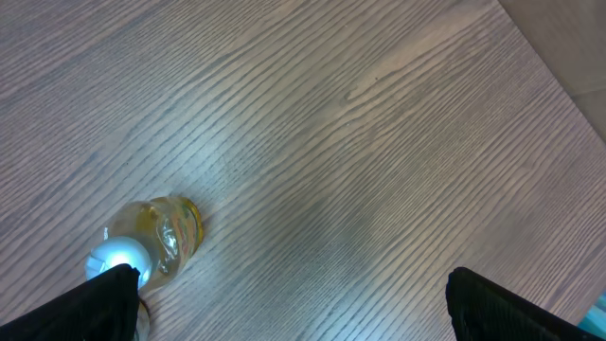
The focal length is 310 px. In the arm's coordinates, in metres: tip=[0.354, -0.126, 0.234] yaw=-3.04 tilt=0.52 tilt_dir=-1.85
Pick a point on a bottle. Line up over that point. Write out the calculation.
Bottle: at (144, 242)
Where the gripper would land: (254, 213)
Offset right in the picture ≈ -0.071 m
Offset up in the picture ≈ -0.003 m
Picture right, in the arm's axes = (cos(yaw), sin(yaw)) = (cos(-3.04), sin(-3.04)) = (-0.995, -0.101)
Picture up, in the arm's axes = (-sin(yaw), cos(yaw)) = (0.101, -0.995)
Move = offset right * picture right + offset up * picture up = -0.071 * (-0.995, -0.101) + (-0.003) * (0.101, -0.995) = (0.070, 0.010) m
Goal = tip + move = (0.354, -0.126) + (0.070, 0.010) = (0.424, -0.116) m
Distance to move = sqrt(0.070^2 + 0.010^2) = 0.071 m
Lined up before the move (within 0.02 m)? 0.071 >= 0.02, so no
